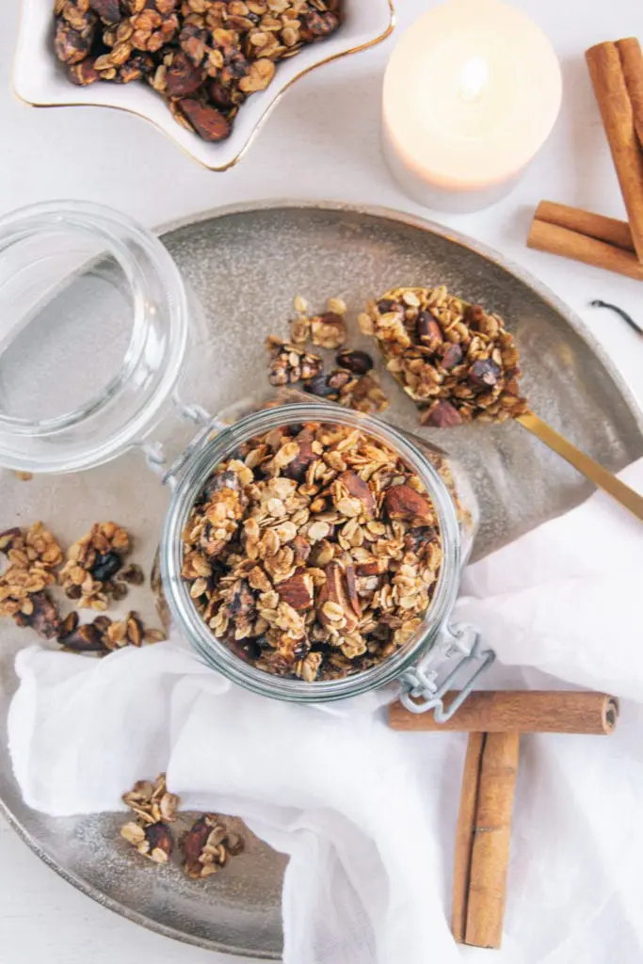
### Is the width of the cinnamon stick at pixel [518, 713] above 30 mm?
No.

### The cinnamon stick at pixel [518, 713]: how long, in millimetres? Leave out the unit.
75

